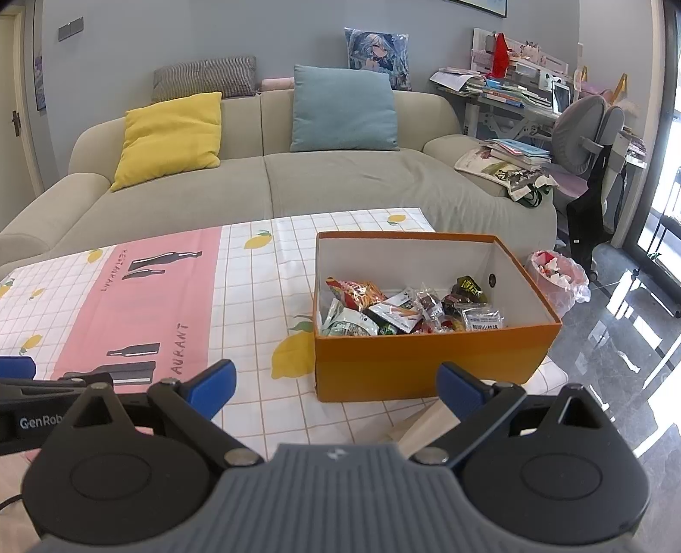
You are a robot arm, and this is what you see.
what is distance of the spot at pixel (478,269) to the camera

0.524 m

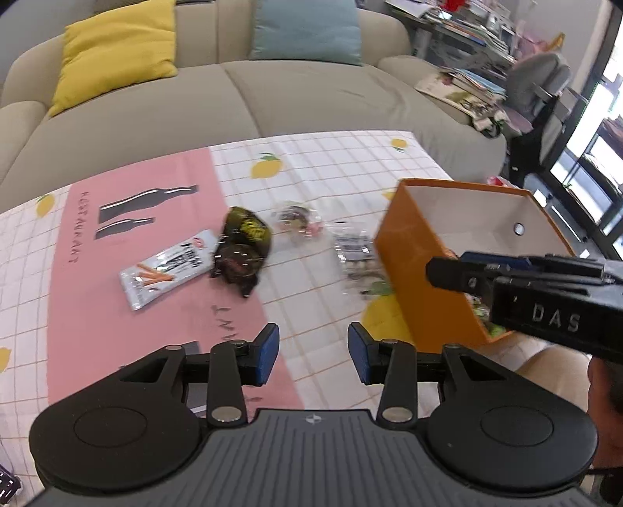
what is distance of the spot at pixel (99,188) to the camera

0.404 m

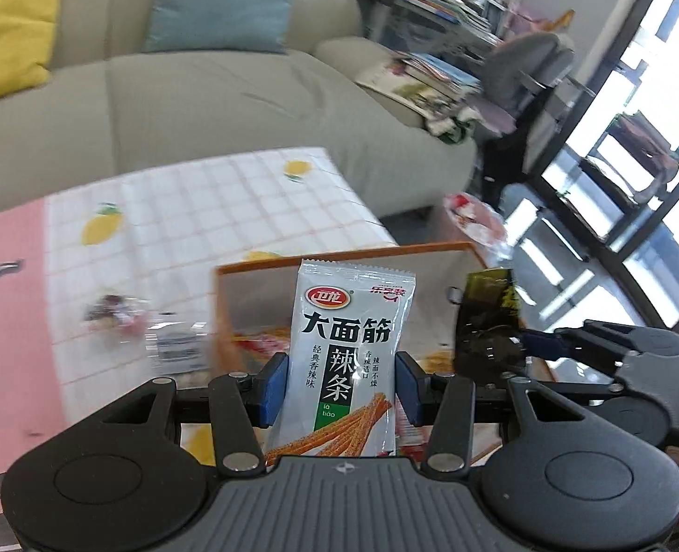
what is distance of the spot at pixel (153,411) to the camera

0.073 m

